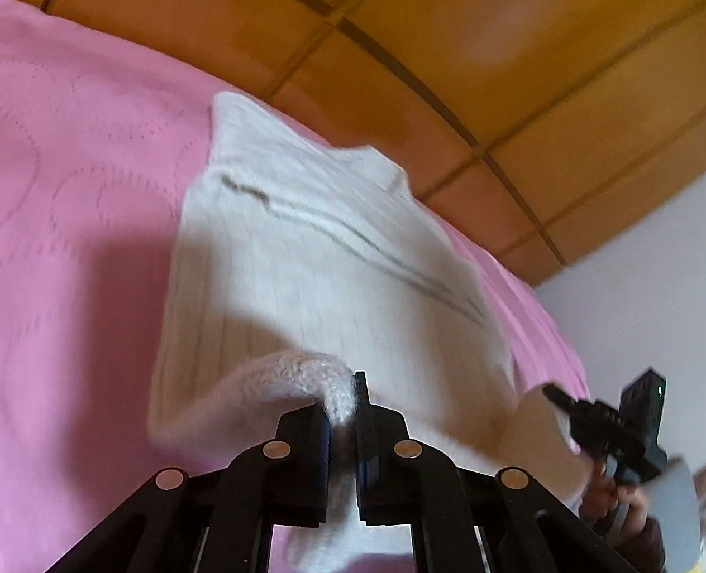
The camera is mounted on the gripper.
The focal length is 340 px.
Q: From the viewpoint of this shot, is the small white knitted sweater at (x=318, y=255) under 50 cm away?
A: yes
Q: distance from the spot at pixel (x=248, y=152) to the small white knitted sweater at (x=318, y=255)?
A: 12.0 cm
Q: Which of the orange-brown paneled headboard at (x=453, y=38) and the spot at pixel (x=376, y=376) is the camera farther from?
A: the orange-brown paneled headboard at (x=453, y=38)
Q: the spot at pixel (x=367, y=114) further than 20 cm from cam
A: yes
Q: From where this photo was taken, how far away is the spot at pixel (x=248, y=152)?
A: 28.5 cm
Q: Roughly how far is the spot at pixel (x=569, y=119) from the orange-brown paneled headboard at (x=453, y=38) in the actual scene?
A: 33.1 cm
